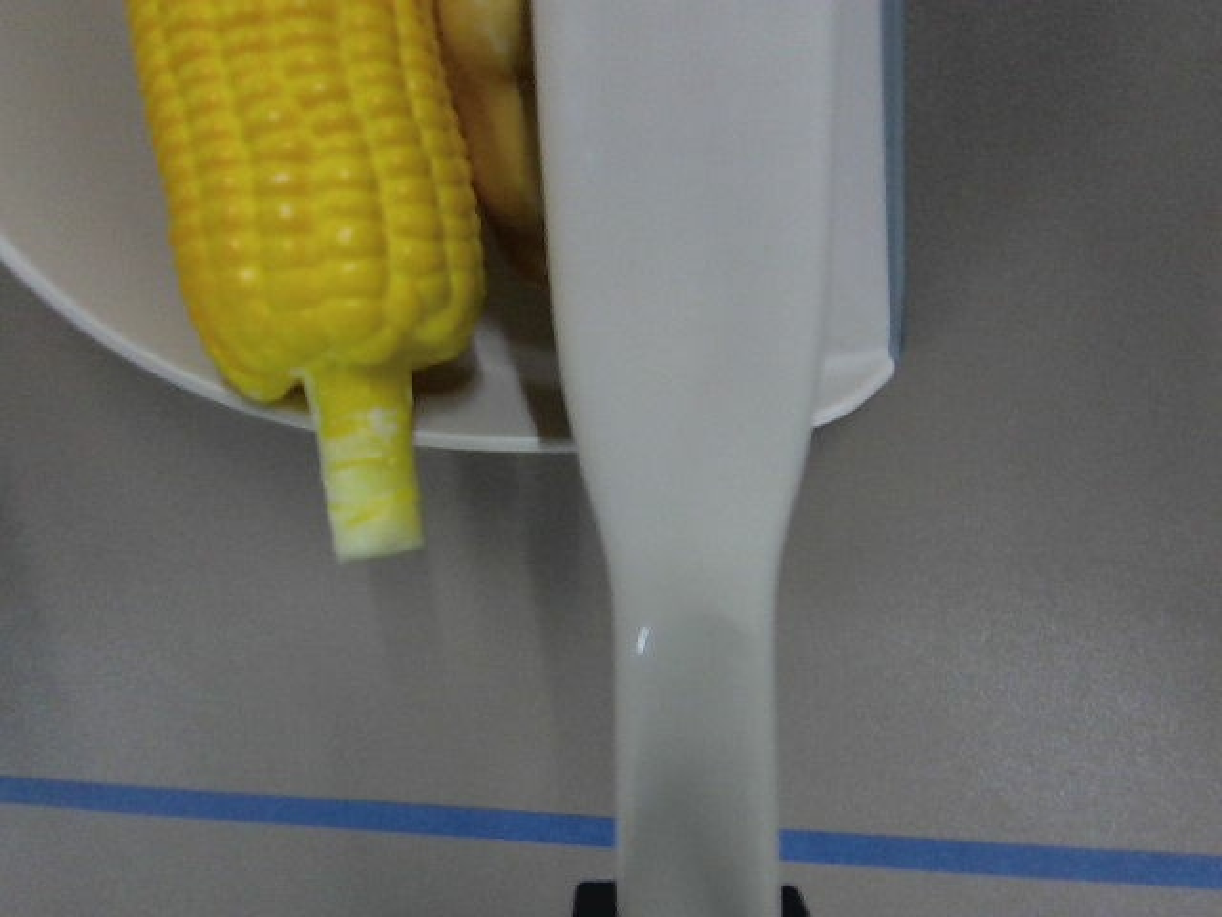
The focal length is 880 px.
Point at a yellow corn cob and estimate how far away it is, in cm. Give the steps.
Pixel: (302, 125)
Edge pixels: (183, 291), (477, 232)
Apparent span = √((477 - 183)² + (291 - 232)²) = 300 px
Physical span ≈ 5.5 cm
Depth = focal length × physical span / apparent span = 880 × 5.5 / 300 = 16.1 cm
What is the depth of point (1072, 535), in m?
0.20
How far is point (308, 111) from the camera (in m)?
0.15
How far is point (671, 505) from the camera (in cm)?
12.1
